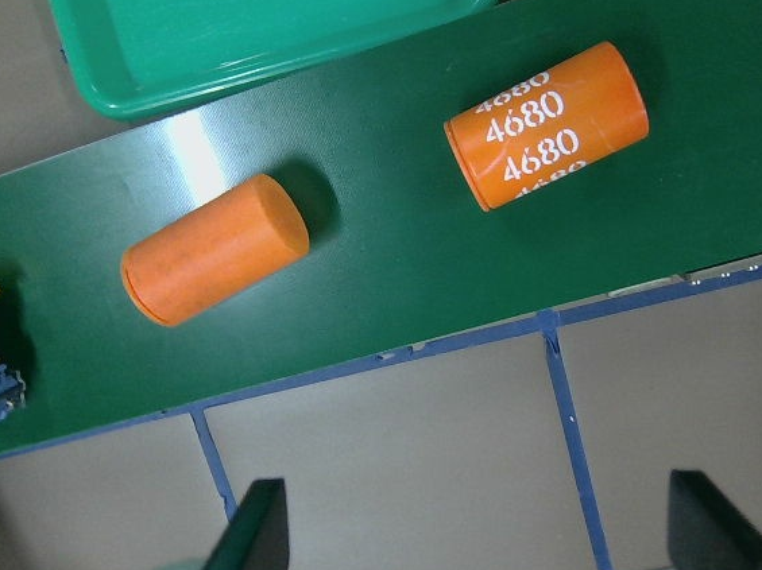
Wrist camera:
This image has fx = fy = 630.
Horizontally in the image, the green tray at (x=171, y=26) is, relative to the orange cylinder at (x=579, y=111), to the left.
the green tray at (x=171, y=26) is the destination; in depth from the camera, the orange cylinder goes farther
